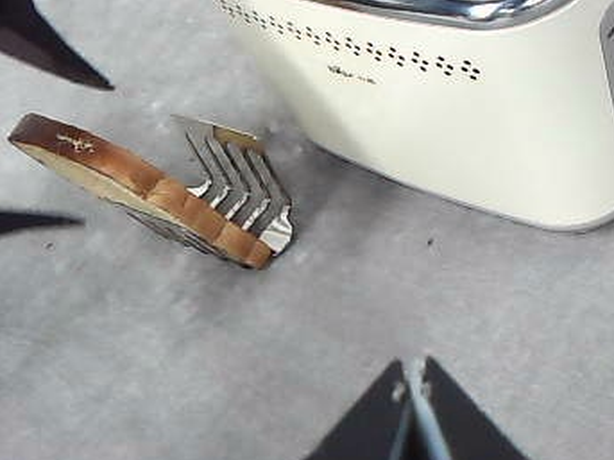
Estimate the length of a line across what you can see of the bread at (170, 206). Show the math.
True size: about 16.3 cm
Edge pixels: (20, 120), (267, 262)
Apparent size = sqrt((267 - 20)^2 + (262 - 120)^2) = 285 px
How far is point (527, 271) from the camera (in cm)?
45.7
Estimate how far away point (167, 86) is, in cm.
65.7
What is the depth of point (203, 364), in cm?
49.6
